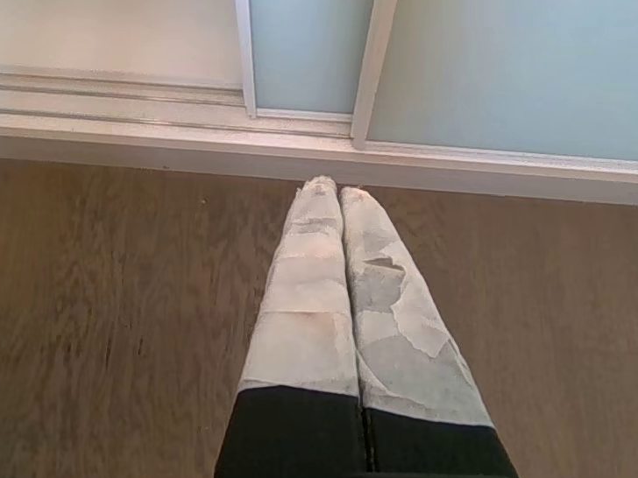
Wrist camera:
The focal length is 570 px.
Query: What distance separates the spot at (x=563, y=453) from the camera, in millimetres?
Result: ~690 mm
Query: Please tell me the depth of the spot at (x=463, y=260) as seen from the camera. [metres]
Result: ~0.785 m
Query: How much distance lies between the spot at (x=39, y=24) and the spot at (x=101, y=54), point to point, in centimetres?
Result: ~11.5 cm
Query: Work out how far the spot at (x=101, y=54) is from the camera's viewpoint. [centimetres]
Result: ~79.7 cm
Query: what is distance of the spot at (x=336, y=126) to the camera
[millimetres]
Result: ~773 mm
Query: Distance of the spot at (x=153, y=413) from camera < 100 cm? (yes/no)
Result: yes
